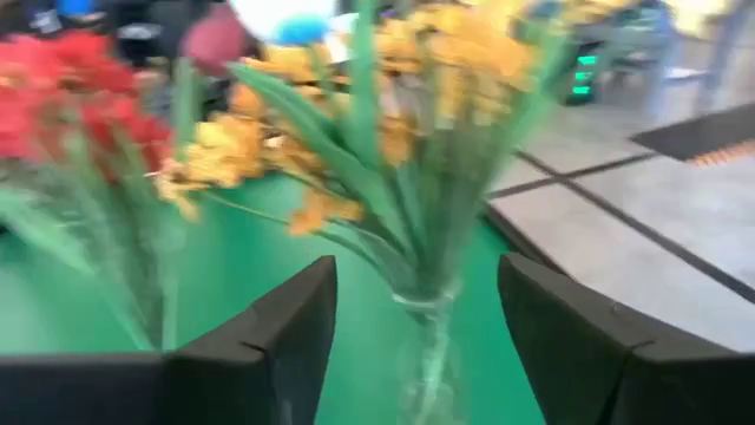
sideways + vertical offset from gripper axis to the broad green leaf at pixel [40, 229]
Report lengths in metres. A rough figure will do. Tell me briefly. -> The gripper should go 0.21 m left and 0.03 m down.
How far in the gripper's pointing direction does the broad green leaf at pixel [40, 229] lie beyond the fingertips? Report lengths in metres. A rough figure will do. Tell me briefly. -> About 0.11 m, forward only.
